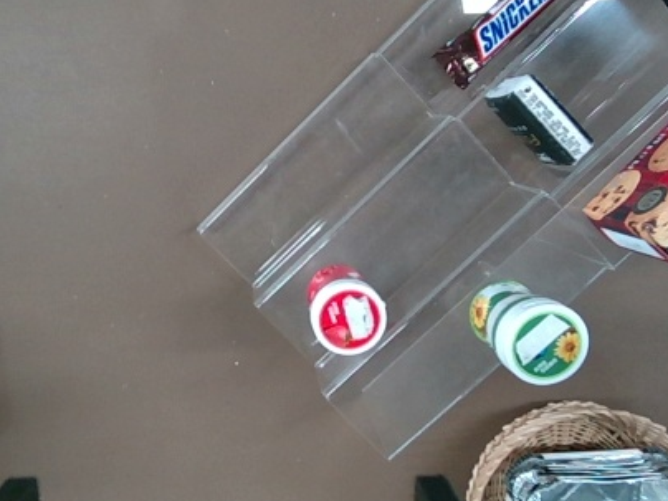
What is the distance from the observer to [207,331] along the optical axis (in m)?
0.626

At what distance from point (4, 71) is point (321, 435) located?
1.497 feet

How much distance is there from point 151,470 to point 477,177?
429 millimetres

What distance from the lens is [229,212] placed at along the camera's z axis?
607 mm

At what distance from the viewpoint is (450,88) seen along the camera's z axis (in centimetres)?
60.1

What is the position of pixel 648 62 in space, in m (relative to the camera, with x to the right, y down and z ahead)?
(0.269, -0.163, 0.599)

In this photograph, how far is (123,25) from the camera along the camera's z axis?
57.4 cm

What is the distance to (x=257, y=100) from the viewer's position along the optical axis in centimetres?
59.3

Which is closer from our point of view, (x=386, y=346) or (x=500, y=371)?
(x=386, y=346)

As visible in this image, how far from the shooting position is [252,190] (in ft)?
1.989

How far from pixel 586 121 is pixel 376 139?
7.16 inches

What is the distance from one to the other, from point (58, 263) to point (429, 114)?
37.4 cm

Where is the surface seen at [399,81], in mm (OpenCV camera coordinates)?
(58, -152, 599)

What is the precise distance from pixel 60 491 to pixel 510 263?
1.618 feet

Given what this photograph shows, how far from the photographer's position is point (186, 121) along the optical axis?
593 mm

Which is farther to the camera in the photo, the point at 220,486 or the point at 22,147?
the point at 220,486

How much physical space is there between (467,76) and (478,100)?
4.1 cm

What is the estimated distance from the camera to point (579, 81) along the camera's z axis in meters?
0.604

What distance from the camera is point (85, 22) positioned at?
571 millimetres

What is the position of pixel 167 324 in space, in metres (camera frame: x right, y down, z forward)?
(-0.161, 0.072, 0.623)
